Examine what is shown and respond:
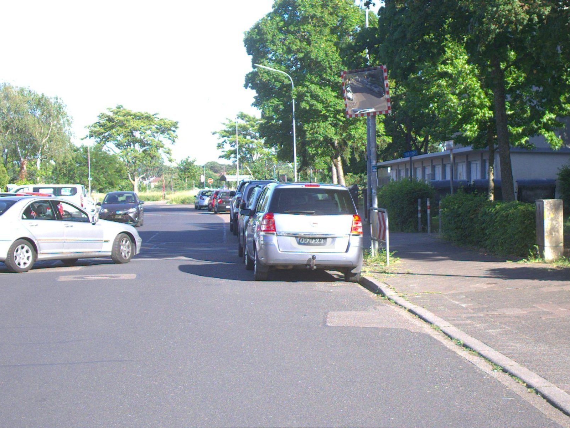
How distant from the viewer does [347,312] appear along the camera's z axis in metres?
13.4

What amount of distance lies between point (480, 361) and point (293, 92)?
6754 cm

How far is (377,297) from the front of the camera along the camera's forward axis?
605 inches

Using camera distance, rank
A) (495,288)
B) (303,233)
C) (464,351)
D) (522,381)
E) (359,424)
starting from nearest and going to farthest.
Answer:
(359,424) < (522,381) < (464,351) < (495,288) < (303,233)

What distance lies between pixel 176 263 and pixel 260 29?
57878 mm

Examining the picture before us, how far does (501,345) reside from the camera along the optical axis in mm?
10814

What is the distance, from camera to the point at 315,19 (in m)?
75.2

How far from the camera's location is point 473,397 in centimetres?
817

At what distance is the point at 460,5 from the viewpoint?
25.4m

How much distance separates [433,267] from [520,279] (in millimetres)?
2658

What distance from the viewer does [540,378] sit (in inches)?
360

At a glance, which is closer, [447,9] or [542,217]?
[542,217]

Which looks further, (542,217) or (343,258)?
(542,217)

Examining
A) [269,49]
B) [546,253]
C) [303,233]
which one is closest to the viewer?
[303,233]

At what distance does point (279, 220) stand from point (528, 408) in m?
11.5

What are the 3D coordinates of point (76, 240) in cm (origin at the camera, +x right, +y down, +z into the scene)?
(-404, 52, 2369)

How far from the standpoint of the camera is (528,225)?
21.9 meters

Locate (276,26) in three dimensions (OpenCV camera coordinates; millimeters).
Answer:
(-500, -11544, 75769)

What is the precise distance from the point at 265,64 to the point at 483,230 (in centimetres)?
5291

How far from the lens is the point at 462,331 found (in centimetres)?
1204

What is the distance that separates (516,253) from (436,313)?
783 centimetres

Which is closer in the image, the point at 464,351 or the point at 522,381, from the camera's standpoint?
the point at 522,381

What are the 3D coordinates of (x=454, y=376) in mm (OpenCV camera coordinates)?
(1249, 1193, 8999)
